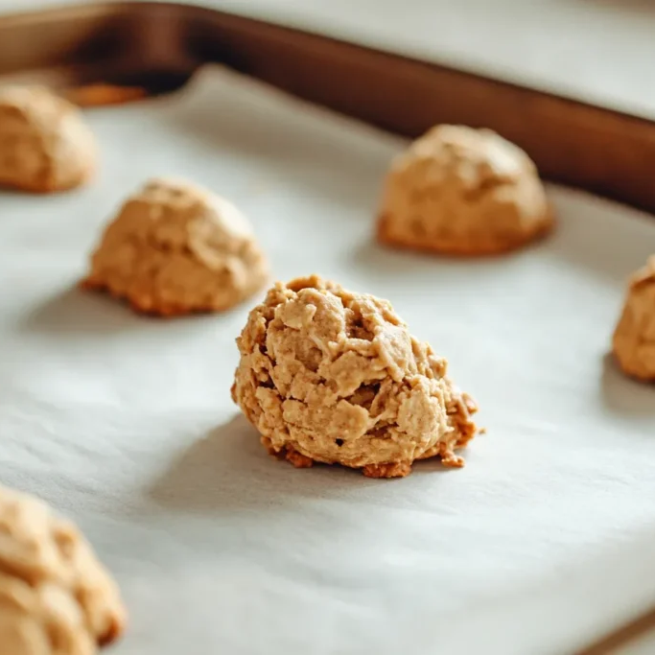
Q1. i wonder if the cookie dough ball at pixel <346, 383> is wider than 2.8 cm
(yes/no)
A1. yes

